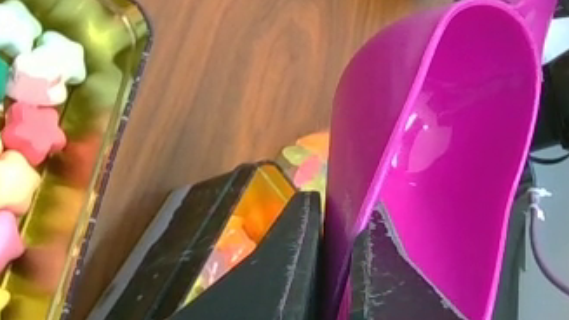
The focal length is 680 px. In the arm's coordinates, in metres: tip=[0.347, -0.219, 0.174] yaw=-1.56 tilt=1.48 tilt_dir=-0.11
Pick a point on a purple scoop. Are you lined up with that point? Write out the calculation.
Purple scoop: at (434, 106)
Spot straight below the gripper: (40, 303)
Gap right in the image ~ 0.041 m
Gap up in the image ~ 0.047 m
Image right, in the arm's axes = (cos(yaw), sin(yaw)) = (cos(-1.56), sin(-1.56)) = (0.011, -1.000)
Image up, in the arm's axes = (-sin(yaw), cos(yaw)) = (1.000, 0.011)
Move = gap right * image right + gap up * image up = 0.041 * (0.011, -1.000) + 0.047 * (1.000, 0.011) = (0.047, -0.040) m
Goal = tip + move = (0.347, -0.219) + (0.047, -0.040) = (0.394, -0.259) m
Distance to move = sqrt(0.047**2 + (-0.040)**2) = 0.062 m
Lined up (within 0.02 m)? 0.062 >= 0.02, so no
